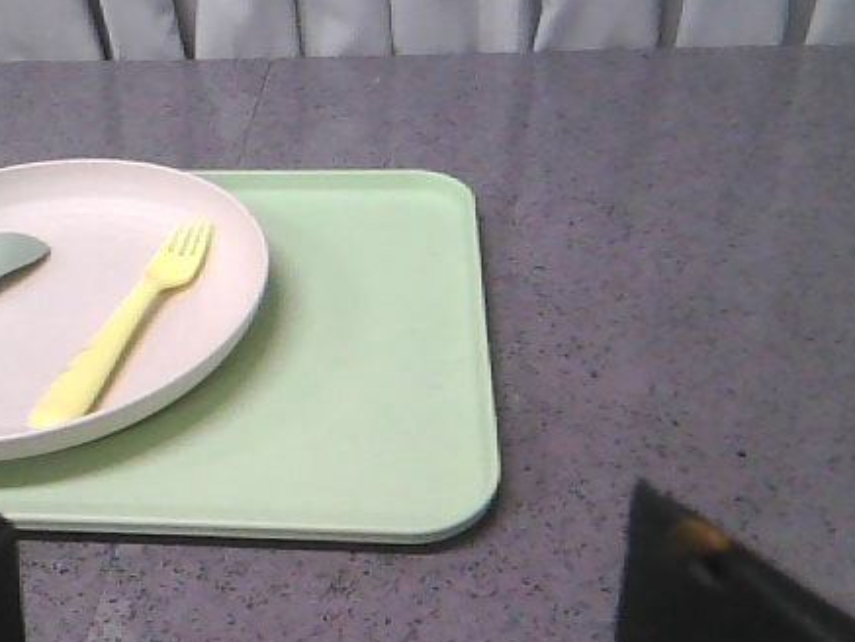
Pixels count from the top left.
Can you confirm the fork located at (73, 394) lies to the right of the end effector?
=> No
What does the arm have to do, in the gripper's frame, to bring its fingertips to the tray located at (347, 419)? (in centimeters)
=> Right 1.7 centimetres, down 10.8 centimetres, forward 26.0 centimetres
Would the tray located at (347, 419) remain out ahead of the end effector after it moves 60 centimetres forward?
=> No
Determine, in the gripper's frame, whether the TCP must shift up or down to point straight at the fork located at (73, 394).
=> Down
